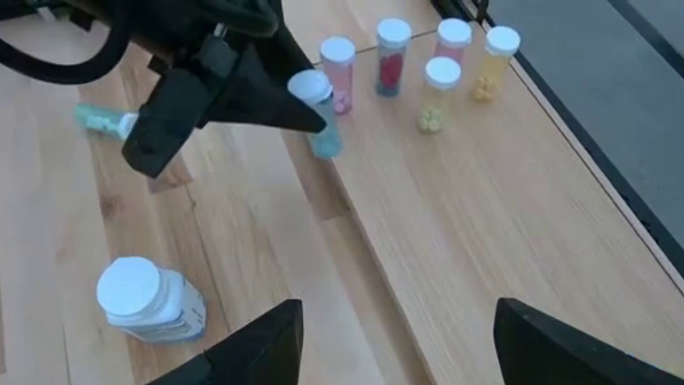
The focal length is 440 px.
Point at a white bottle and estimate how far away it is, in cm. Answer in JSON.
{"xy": [150, 302], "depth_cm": 26.9}
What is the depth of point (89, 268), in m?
0.363
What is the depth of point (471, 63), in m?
0.410
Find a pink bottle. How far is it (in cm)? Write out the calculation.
Location: (335, 48)
Edges: (337, 36), (337, 114)
Apparent span = 114 - 36 = 78 px
Actual span ≈ 6.4 cm
Depth = focal length × actual span / apparent span = 440 × 6.4 / 78 = 36.1 cm
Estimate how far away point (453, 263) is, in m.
0.325
